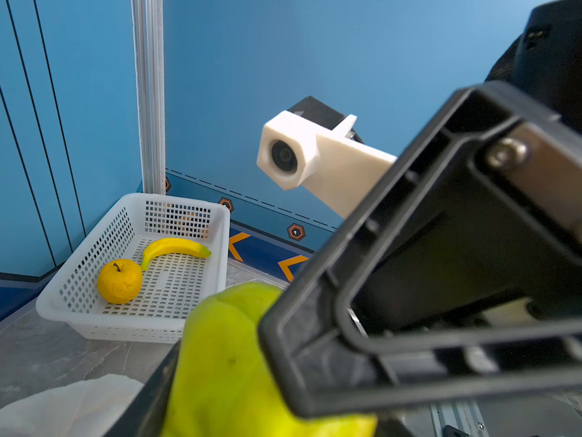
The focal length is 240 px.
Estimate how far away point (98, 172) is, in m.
0.536
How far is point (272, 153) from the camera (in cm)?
14.5
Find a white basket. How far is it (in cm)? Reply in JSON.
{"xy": [146, 217], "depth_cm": 63.4}
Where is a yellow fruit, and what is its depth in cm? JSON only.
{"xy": [119, 281], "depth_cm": 44.2}
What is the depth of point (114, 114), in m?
0.529
